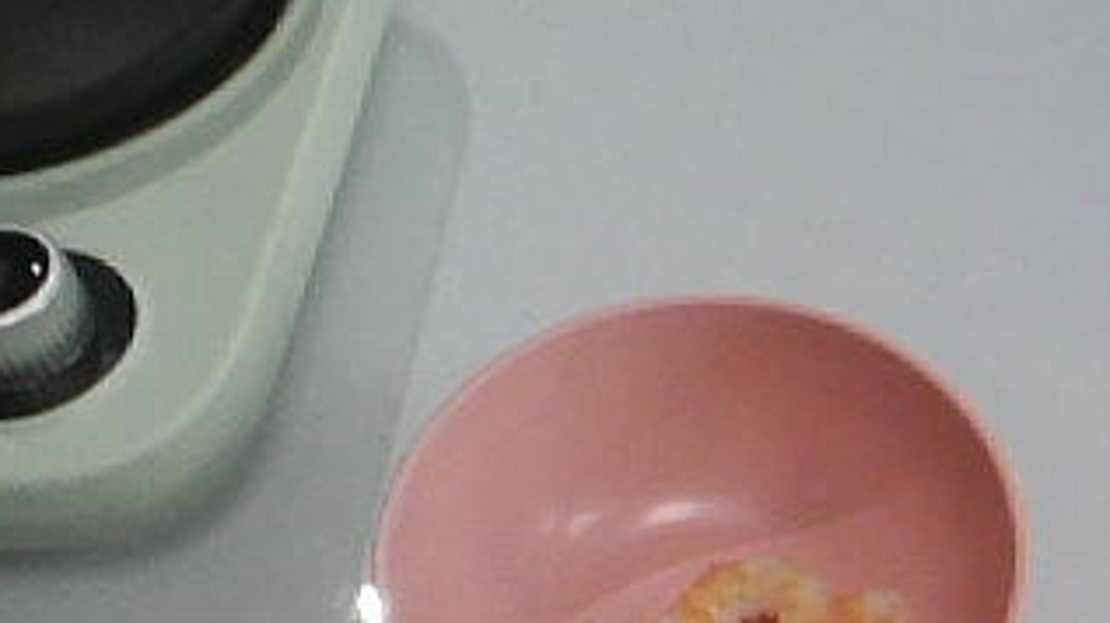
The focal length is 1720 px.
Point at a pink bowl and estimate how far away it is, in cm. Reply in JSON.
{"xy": [653, 442], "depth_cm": 40.9}
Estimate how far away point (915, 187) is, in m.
0.498
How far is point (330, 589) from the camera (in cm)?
42.1
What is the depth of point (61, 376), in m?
0.383
